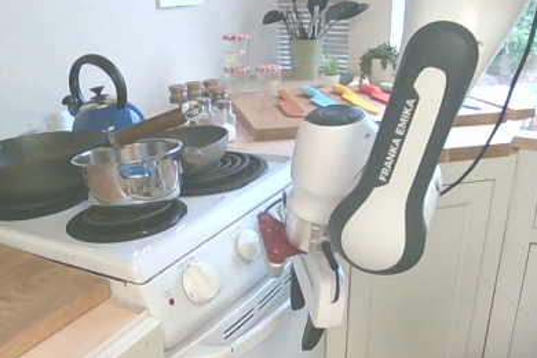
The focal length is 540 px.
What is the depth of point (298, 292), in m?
0.843
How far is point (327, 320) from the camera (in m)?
0.681
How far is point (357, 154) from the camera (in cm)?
62.1
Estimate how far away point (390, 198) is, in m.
0.525
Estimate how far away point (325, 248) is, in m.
0.679
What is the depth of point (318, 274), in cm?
66.6
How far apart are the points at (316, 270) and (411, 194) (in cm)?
19.5
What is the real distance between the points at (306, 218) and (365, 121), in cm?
13.7
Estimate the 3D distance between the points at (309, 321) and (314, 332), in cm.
2.6
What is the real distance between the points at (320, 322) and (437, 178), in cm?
22.6
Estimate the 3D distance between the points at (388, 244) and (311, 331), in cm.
26.1
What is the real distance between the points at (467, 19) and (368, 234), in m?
0.213
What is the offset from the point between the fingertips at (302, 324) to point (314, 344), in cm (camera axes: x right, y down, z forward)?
1.3, 2.1, -4.3
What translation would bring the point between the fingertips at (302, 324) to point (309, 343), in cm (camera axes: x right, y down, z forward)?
0.5, 1.7, -4.8
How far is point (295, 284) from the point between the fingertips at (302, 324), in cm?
6.1
